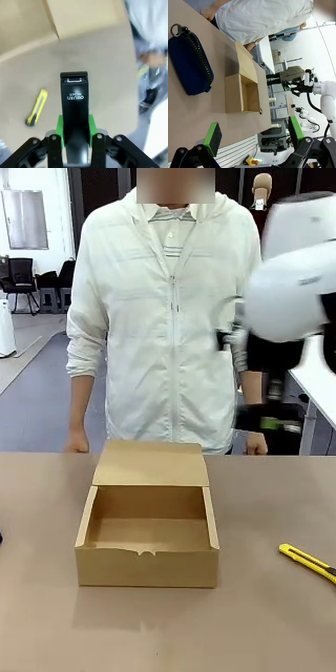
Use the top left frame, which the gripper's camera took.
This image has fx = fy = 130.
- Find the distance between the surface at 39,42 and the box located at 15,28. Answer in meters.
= 0.123
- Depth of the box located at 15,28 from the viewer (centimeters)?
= 29.7
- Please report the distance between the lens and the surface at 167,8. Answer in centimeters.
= 31.5
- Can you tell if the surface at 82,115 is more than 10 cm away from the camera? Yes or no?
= yes
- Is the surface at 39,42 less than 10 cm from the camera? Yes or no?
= no
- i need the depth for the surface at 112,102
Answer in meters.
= 0.479
